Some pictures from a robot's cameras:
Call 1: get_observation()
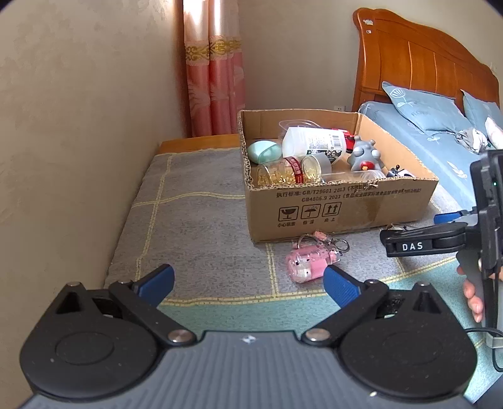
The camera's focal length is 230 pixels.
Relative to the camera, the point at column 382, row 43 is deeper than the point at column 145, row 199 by 24.0in.
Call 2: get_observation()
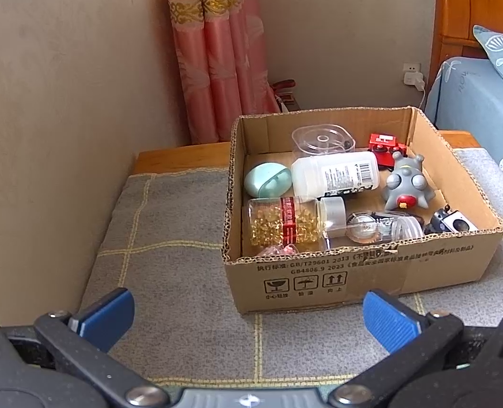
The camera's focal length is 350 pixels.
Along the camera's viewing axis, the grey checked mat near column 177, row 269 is 14.2in out.
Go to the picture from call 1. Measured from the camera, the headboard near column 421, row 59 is 37.8in away.
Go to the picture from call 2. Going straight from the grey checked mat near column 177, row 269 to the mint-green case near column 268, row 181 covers 5.5in.
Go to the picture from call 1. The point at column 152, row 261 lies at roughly 9.6in from the camera.
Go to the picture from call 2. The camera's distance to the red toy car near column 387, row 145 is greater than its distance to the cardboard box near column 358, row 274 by 6.0in.
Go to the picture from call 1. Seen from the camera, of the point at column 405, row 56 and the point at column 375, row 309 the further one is the point at column 405, row 56.
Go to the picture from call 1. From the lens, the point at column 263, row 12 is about 37.5in away.
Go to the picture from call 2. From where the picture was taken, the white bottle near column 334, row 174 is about 13.8in away.
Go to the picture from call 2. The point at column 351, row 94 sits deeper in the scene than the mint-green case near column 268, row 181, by 41.9in.
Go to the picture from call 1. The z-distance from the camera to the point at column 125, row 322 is 2.4in.
